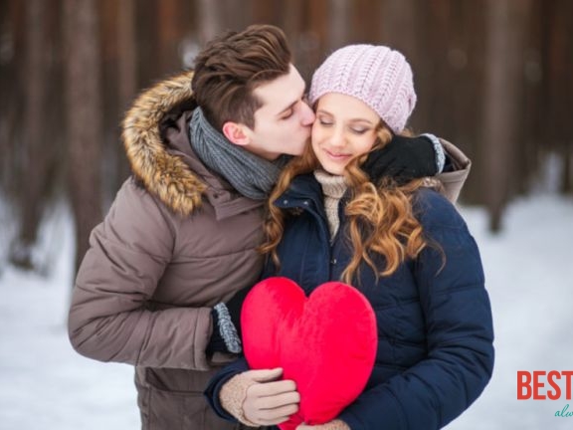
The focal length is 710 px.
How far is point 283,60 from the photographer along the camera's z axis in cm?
222

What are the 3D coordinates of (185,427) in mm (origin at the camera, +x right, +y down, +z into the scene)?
(-332, 699, 2340)

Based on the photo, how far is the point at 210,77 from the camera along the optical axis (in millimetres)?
2183

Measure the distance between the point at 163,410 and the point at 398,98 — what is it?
128 centimetres

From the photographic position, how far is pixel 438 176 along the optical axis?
2143mm

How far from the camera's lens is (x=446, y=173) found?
214 centimetres

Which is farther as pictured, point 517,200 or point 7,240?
point 517,200

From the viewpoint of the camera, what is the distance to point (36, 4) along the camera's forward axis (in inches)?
365

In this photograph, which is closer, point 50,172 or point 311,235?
point 311,235

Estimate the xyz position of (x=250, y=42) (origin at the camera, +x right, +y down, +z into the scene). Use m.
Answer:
(-0.11, -0.53, 2.16)

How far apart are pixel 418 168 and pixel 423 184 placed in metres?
0.06

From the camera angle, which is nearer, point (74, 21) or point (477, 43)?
point (74, 21)

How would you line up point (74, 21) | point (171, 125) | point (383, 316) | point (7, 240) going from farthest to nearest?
1. point (7, 240)
2. point (74, 21)
3. point (171, 125)
4. point (383, 316)

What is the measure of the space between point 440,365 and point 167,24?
1399 centimetres

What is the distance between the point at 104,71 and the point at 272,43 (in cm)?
1333

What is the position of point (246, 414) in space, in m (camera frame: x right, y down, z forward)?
(-0.11, 0.52, 1.86)

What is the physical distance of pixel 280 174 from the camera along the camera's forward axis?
2292 mm

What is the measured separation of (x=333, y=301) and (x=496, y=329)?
15.7 feet

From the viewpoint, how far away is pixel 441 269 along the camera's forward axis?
6.14 ft

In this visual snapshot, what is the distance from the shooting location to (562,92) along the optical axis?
1498cm

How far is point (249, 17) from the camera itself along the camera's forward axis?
10.9 meters

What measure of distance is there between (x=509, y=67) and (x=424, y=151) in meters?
9.13

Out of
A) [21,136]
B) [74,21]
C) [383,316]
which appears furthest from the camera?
[21,136]
